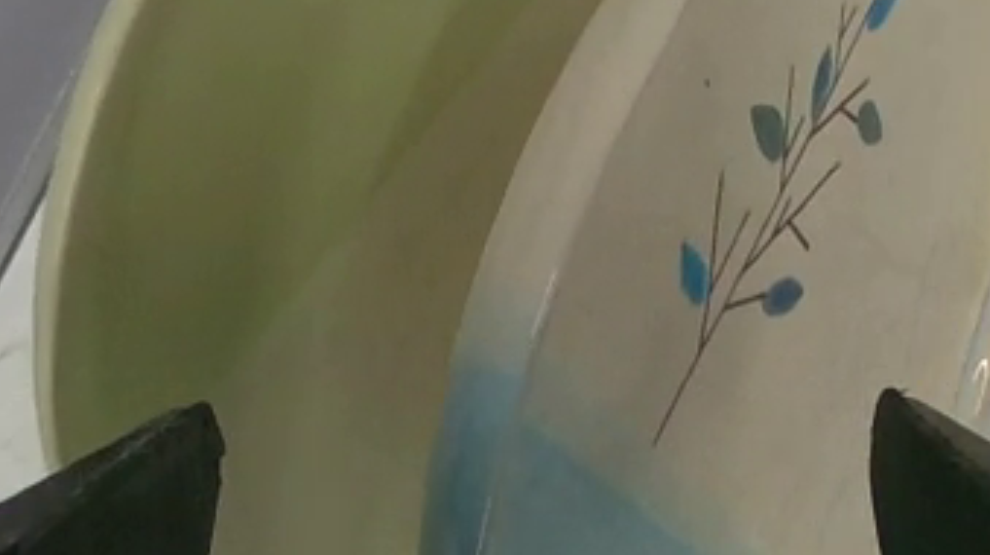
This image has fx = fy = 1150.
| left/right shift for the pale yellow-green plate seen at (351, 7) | left by 1.1 in |
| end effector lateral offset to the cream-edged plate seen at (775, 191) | right by 1.4 in |
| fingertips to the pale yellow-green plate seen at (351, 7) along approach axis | 2.5 in |
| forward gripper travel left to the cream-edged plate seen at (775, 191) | 1.8 in |
